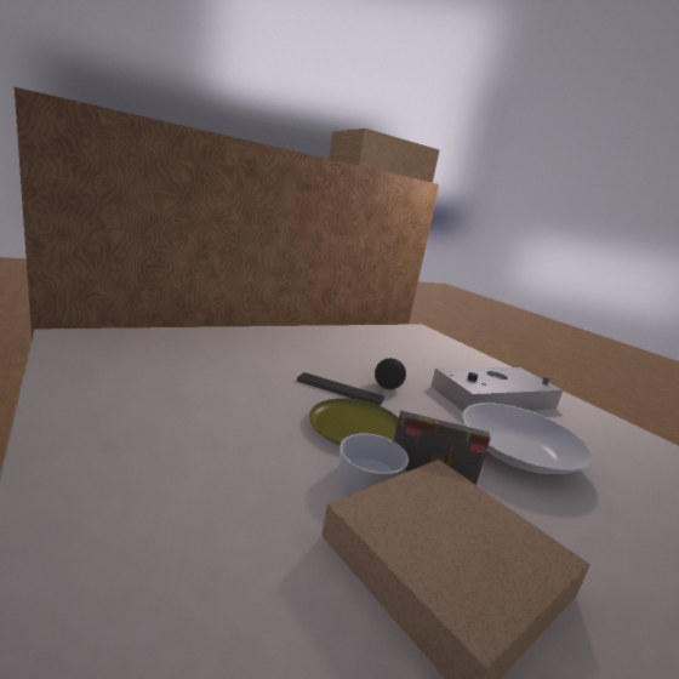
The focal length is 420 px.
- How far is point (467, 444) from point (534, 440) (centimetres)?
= 21
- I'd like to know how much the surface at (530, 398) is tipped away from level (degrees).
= 88
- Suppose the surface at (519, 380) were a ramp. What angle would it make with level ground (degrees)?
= 0
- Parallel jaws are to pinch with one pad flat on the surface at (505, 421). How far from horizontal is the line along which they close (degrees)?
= 54
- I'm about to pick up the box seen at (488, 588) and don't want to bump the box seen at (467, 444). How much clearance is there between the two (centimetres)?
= 2
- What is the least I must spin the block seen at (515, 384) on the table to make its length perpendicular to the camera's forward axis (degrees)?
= 22
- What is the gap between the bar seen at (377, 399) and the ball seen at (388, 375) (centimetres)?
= 3
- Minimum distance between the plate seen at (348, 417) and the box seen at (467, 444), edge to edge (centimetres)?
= 1
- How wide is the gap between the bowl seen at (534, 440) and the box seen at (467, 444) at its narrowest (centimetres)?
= 4
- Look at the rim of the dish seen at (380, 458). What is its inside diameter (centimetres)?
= 8
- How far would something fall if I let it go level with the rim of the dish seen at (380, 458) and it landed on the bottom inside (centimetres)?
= 3
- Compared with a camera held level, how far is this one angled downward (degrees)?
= 18
